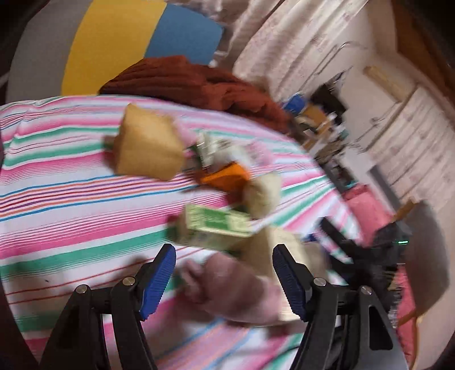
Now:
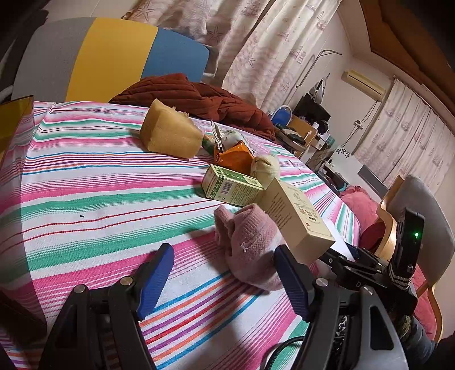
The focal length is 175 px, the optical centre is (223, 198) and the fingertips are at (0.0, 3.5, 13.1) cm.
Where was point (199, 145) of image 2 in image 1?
[181, 162]
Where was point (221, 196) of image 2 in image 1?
[197, 243]
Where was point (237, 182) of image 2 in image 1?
[216, 232]
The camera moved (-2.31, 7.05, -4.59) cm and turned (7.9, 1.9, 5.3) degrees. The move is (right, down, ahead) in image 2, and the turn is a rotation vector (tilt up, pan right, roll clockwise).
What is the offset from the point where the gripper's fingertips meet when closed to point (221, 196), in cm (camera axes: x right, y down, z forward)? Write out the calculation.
Match in image 1: (197, 243)
Lens distortion: small
With the camera's turn undone = (197, 243) rotated by (-7.9, -1.9, -5.3) degrees = (195, 273)
Disparity in y = 273 - 196 = 77 px
Pixels from centre = 273 - 198 = 75 px
Depth = (focal length × move down - pixels from centre × move ahead) / disparity = (175 × 7.05 - 75 × (-4.59)) / 77 = (1233.75 - (-344.25)) / 77 = 1578 / 77 = 20.5 cm
Right of the camera = (x - centre x) × depth / focal length = (221 - 223) × 20.5 / 175 = -0.2 cm
Down from the camera = (y - centre y) × depth / focal length = (196 - 198) × 20.5 / 175 = -0.2 cm
From the fingertips = (right, down, depth) - fingertips = (-0.2, -0.2, 20.5) - (0.0, 3.5, 13.1) = (-0.2, -3.7, 7.4) cm
Between the fingers? no
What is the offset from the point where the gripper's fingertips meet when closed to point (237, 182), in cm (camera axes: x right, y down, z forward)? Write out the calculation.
Match in image 1: (216, 232)
Lens distortion: small
With the camera's turn undone = (216, 232) rotated by (-7.9, -1.9, -5.3) degrees = (214, 259)
Disparity in y = 259 - 182 = 77 px
Pixels from centre = 259 - 198 = 61 px
Depth = (focal length × move down - pixels from centre × move ahead) / disparity = (175 × 7.05 - 61 × (-4.59)) / 77 = (1233.75 - (-279.99)) / 77 = 1513.74 / 77 = 19.7 cm
Right of the camera = (x - centre x) × depth / focal length = (237 - 223) × 19.7 / 175 = 1.6 cm
Down from the camera = (y - centre y) × depth / focal length = (182 - 198) × 19.7 / 175 = -1.8 cm
From the fingertips = (right, down, depth) - fingertips = (1.6, -1.8, 19.7) - (0.0, 3.5, 13.1) = (1.6, -5.3, 6.6) cm
Between the fingers? no
